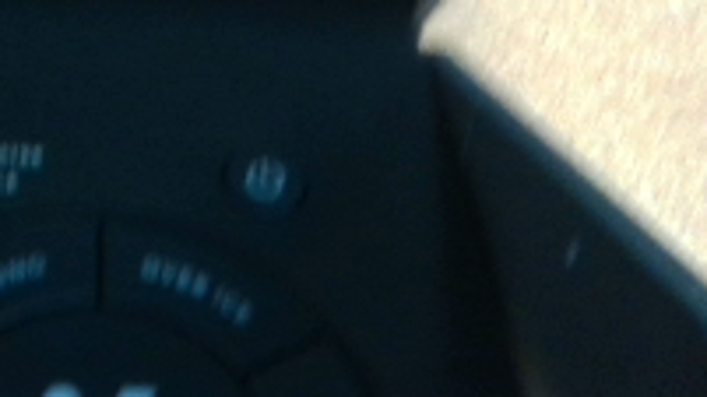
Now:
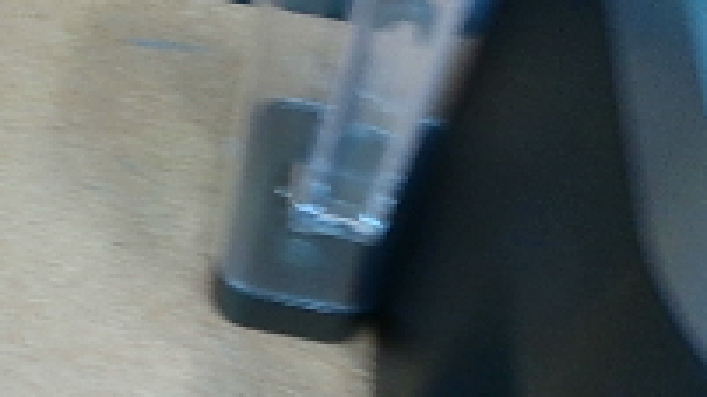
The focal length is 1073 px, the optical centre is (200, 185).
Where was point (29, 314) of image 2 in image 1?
out of view
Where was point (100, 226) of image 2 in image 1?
out of view
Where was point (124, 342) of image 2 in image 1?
out of view
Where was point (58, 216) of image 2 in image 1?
out of view
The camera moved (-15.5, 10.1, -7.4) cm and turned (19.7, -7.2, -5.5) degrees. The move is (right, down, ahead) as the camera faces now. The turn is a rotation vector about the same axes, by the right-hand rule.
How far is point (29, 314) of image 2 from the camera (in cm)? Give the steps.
Match in image 1: out of view, so can't triangulate
Depth by eye ≈ 49.2 cm
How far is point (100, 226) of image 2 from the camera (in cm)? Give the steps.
Match in image 1: out of view, so can't triangulate
Depth by eye ≈ 52.3 cm
